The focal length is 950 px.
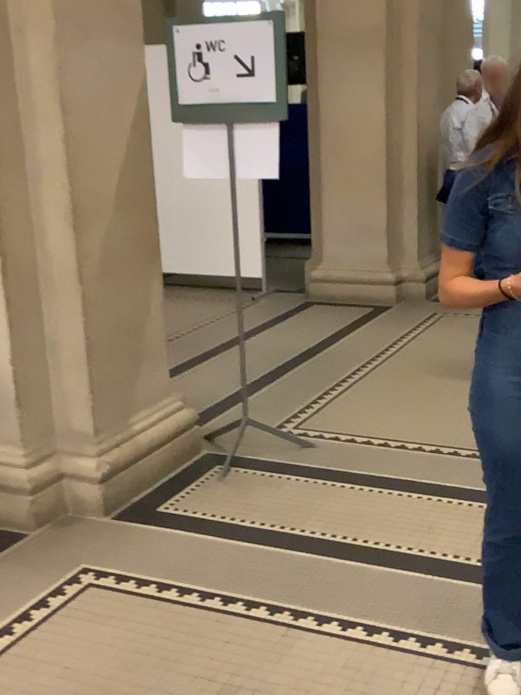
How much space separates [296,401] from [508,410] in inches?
102

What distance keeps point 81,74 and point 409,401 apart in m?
2.21

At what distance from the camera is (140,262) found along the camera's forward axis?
12.6 ft

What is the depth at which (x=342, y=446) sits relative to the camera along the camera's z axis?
13.6ft

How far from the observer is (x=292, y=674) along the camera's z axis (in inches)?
99.9

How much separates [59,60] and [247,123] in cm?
84

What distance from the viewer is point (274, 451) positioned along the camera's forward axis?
13.6 feet

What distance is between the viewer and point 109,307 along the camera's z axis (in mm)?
3739

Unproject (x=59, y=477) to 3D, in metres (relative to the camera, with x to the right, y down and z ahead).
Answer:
(-0.75, 0.49, 3.62)

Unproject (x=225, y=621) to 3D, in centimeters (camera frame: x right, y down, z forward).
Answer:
(-10, 81, 283)

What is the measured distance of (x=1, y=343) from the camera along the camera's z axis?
3.47 metres

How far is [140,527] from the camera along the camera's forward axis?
348 centimetres

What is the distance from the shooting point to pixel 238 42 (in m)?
3.80

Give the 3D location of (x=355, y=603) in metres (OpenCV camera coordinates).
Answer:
(0.29, 0.78, 2.88)

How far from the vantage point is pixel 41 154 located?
335 cm
